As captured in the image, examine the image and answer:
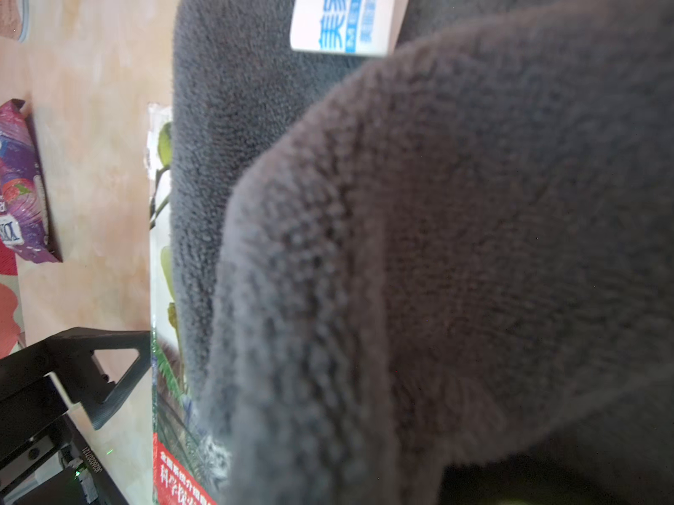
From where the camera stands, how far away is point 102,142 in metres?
0.218

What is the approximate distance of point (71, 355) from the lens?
0.538 ft

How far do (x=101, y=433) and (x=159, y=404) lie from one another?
25.0 centimetres

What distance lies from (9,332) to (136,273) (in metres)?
0.465

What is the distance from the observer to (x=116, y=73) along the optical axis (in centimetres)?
19.3

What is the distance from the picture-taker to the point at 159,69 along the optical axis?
0.167 meters

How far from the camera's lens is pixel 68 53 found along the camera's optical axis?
0.226 m

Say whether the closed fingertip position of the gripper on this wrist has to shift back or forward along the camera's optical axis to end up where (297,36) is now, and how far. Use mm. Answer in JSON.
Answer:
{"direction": "back", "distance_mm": 19}

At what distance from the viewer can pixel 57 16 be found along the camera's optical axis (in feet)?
0.751

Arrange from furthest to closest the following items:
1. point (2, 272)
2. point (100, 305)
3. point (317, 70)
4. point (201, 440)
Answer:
point (2, 272)
point (100, 305)
point (201, 440)
point (317, 70)

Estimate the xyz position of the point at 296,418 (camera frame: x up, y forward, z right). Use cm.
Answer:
(-2.6, 4.7, -0.7)

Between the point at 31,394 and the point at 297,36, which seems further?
the point at 31,394

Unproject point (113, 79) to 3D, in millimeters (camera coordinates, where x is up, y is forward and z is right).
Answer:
(119, 196, -166)

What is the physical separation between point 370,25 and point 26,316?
24.65 inches

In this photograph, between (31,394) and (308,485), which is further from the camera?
(31,394)

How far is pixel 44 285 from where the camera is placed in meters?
0.347

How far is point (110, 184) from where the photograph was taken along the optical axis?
0.723 ft

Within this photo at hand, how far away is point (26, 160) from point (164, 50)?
0.833 feet

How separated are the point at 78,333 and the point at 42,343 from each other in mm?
20

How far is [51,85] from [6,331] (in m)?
0.433

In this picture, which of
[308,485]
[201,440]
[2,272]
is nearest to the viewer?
[308,485]

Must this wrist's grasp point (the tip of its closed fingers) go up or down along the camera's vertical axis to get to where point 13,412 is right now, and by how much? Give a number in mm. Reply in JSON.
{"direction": "down", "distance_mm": 31}

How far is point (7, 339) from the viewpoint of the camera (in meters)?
0.447

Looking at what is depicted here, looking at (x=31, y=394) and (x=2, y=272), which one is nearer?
(x=31, y=394)

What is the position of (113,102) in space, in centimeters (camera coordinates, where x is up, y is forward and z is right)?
(10.5, 20.0, -16.8)

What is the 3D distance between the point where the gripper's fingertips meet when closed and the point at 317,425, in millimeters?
54

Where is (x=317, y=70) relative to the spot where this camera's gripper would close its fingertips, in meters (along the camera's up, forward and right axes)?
(0.095, -0.019, -0.001)
